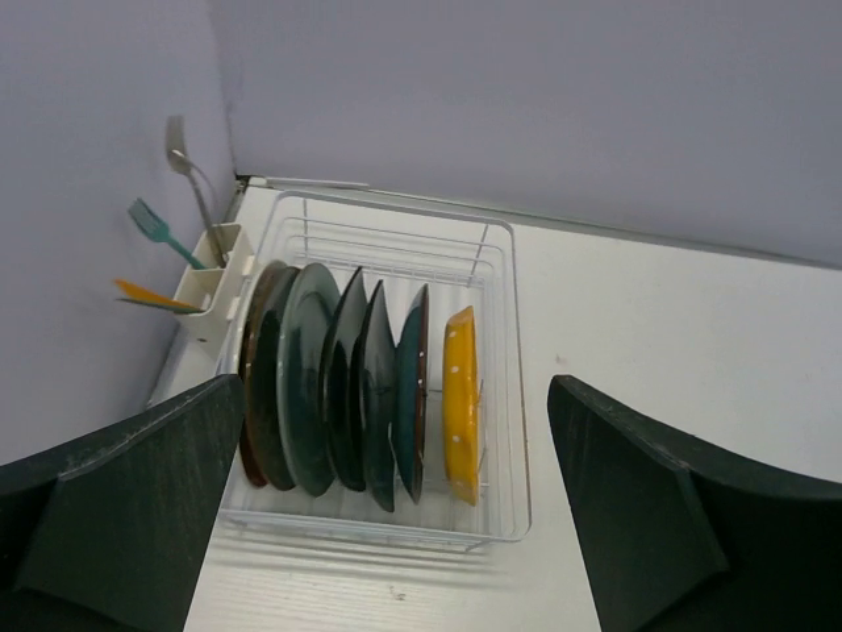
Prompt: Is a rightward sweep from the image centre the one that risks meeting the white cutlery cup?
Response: no

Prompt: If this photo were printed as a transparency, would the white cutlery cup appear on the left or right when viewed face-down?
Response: right

